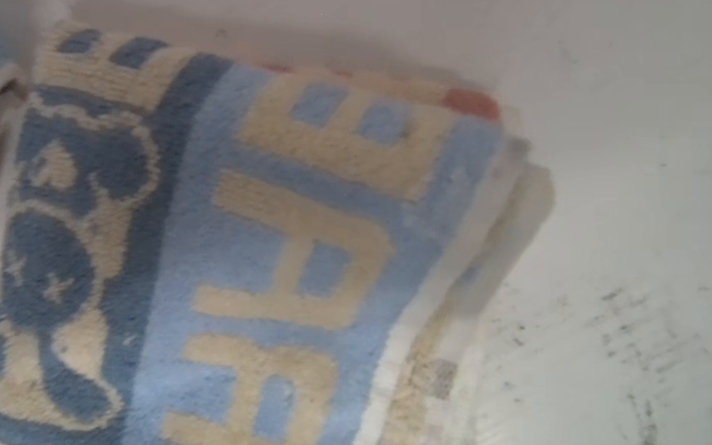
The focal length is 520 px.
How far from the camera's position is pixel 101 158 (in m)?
0.12

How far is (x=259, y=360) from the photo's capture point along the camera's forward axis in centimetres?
13.5

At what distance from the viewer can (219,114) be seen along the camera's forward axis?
4.51 inches

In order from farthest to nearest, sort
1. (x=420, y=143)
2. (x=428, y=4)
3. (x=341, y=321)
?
(x=428, y=4) → (x=341, y=321) → (x=420, y=143)

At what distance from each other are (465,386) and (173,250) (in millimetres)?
85

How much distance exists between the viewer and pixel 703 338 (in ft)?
0.59

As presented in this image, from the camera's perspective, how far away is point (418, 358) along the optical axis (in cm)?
14.4

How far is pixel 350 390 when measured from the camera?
14.0cm

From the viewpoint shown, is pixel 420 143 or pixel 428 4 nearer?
pixel 420 143

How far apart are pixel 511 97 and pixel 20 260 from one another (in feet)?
0.47

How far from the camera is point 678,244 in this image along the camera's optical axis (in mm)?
178

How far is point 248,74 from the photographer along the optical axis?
0.12 m

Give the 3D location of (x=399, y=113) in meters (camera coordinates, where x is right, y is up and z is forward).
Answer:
(0.008, 0.022, 0.117)

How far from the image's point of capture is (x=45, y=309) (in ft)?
0.39

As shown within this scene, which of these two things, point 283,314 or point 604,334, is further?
point 604,334

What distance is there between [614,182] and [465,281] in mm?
69

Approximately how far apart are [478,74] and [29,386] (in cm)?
15.0

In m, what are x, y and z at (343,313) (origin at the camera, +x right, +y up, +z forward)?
(-0.004, -0.021, 0.134)

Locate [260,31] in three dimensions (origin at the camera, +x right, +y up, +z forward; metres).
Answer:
(-0.029, 0.053, 0.154)

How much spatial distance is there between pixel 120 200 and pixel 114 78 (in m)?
0.03

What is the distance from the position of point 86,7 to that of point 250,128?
7.9 cm

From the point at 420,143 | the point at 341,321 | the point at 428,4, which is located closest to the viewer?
the point at 420,143
